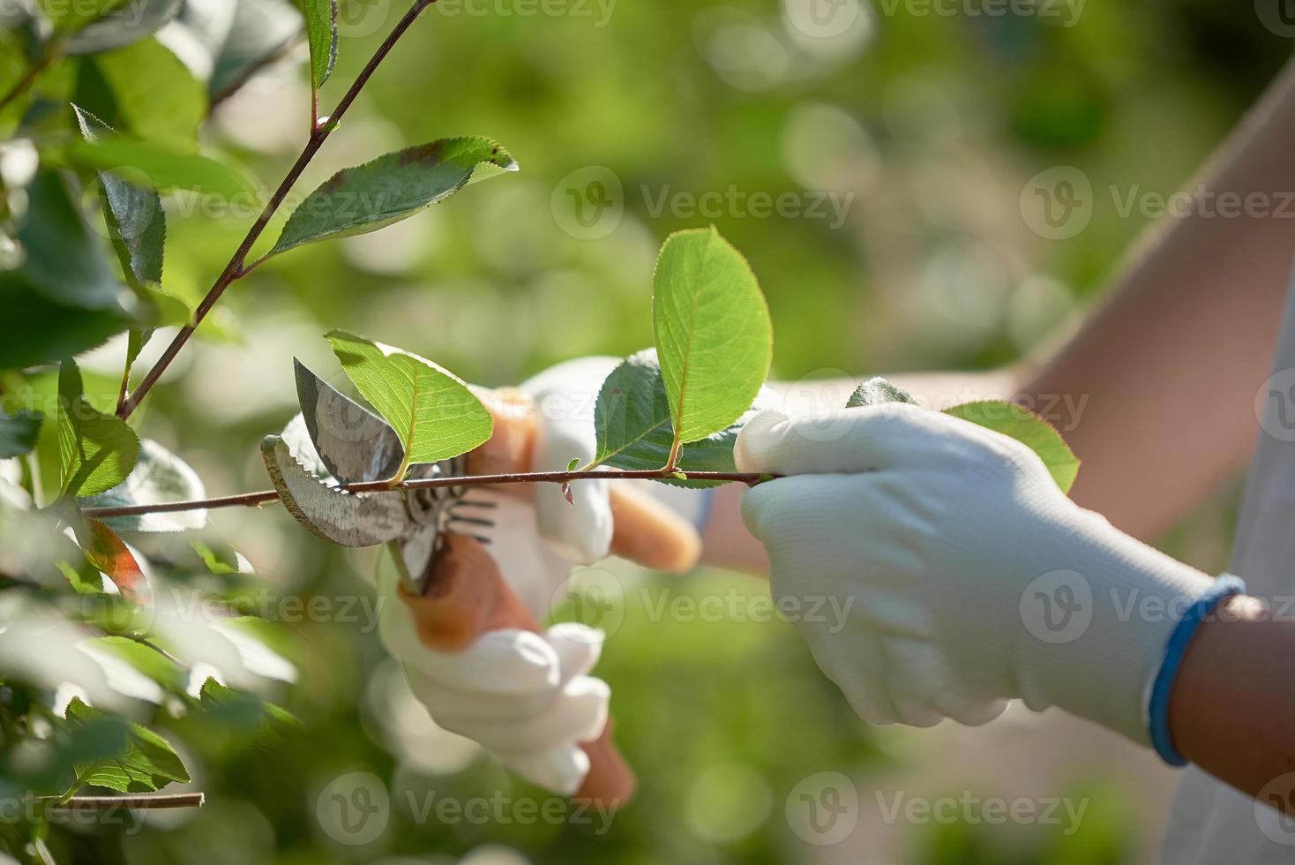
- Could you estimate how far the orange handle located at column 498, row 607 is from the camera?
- 0.675 m.
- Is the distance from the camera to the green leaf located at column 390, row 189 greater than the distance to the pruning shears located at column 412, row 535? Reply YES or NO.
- NO.
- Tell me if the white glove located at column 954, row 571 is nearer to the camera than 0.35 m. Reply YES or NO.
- NO.
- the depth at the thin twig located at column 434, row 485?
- 0.507 m.
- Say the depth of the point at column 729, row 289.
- 0.500 m.
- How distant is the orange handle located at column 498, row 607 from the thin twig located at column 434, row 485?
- 0.175 m.
